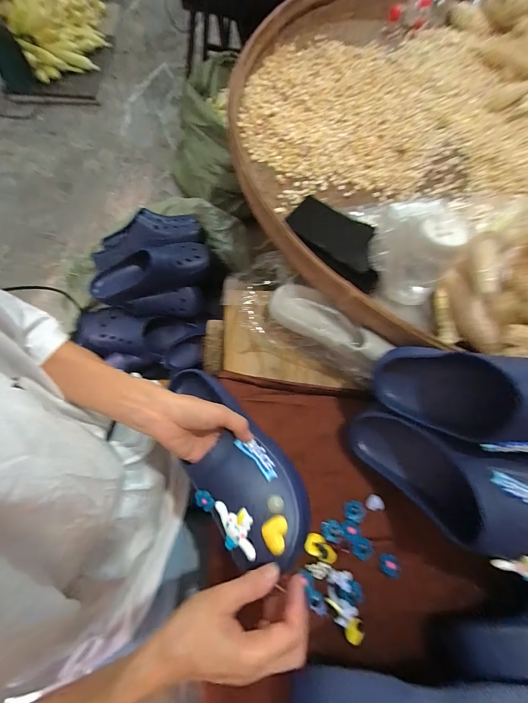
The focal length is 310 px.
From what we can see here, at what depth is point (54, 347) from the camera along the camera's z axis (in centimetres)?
35.9

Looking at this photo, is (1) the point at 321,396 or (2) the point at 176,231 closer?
(1) the point at 321,396

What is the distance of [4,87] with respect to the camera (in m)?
1.792

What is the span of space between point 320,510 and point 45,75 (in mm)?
2782

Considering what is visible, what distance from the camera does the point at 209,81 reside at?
1333mm

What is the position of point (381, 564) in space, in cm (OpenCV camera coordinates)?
(15.6, 28.2, 43.0)

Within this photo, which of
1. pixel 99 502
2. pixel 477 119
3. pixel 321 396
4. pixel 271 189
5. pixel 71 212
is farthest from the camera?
pixel 71 212

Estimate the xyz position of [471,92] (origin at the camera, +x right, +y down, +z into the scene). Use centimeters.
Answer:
(50.3, -63.1, 72.1)

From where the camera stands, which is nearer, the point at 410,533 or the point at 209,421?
the point at 209,421

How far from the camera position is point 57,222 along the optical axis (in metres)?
1.453

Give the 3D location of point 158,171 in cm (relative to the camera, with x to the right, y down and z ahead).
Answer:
(-56.9, -97.4, 160.1)

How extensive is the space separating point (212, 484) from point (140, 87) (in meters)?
2.635

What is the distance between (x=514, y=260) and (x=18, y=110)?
2667 millimetres

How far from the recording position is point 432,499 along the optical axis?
39.6 centimetres

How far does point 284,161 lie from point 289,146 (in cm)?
4.1

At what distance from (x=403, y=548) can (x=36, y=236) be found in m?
1.781

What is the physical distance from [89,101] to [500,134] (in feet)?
7.151

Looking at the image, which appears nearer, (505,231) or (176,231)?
(505,231)

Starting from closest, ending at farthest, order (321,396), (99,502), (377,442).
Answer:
(99,502), (377,442), (321,396)

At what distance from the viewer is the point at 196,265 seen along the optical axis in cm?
75.2

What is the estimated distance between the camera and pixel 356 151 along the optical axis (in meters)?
0.628

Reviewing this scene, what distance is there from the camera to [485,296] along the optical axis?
0.410m

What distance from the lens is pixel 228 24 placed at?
135.1 cm
